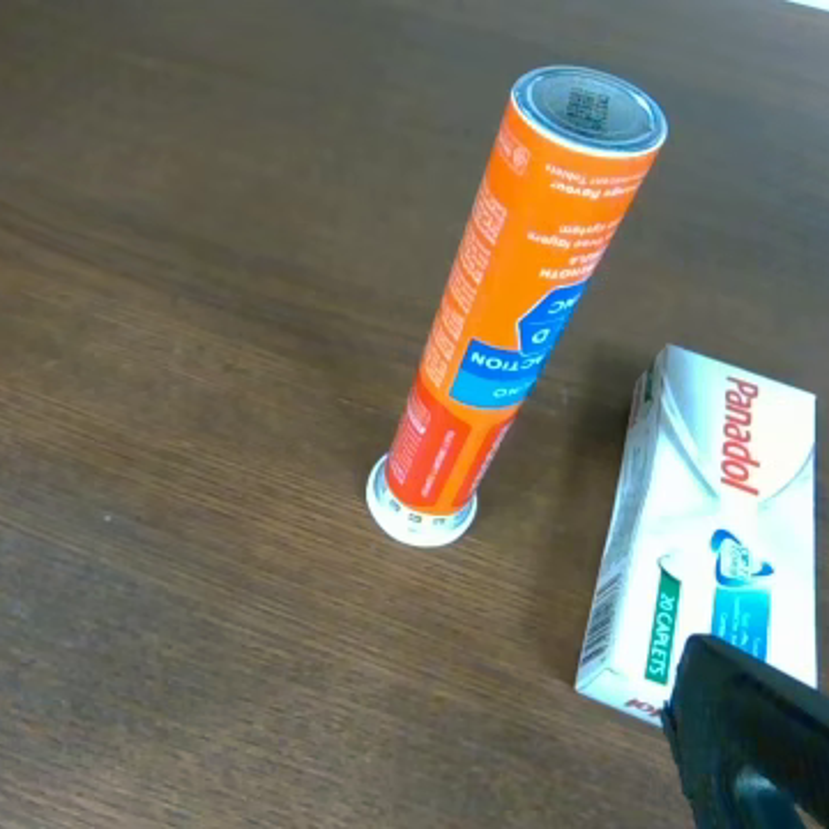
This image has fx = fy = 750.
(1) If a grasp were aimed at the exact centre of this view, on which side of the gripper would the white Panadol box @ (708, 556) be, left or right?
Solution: right
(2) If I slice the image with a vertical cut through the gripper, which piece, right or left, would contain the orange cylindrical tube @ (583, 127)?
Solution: right
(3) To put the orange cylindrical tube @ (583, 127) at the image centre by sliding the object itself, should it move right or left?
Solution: left
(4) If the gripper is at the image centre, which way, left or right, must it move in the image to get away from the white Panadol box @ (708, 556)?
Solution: left
